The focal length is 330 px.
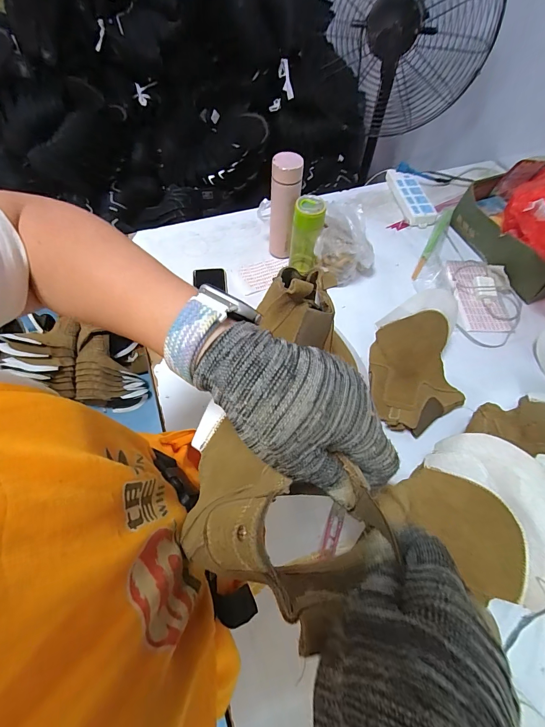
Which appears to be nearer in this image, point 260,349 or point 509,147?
point 260,349

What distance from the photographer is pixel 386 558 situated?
191 mm

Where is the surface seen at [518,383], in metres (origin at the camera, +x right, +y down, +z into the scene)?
(0.527, 0.043, 0.714)

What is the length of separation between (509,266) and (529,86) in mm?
982

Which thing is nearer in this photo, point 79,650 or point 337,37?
point 79,650

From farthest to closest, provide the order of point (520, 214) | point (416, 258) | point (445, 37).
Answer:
point (445, 37) → point (416, 258) → point (520, 214)

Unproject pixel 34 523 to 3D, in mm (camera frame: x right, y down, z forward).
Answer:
(-126, 84, 176)

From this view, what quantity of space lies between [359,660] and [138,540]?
160 mm

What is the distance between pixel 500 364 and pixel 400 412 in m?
0.303

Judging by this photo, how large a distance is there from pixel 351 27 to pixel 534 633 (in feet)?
5.019

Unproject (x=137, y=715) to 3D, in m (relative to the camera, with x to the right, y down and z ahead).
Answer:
(-0.068, 0.176, 0.167)

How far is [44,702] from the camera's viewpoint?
143 millimetres

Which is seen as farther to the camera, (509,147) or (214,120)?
(214,120)

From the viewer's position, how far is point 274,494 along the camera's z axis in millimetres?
202

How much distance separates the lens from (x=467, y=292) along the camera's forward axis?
827 mm

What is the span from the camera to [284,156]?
69.8 cm

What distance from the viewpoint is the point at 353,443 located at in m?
0.191

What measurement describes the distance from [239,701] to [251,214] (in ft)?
3.283

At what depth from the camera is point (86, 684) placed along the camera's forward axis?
0.520 ft

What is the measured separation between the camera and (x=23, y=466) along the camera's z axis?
0.182 m

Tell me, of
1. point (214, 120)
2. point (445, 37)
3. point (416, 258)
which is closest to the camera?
point (416, 258)

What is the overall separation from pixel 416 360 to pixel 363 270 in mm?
308

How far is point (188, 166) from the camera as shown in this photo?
1544mm
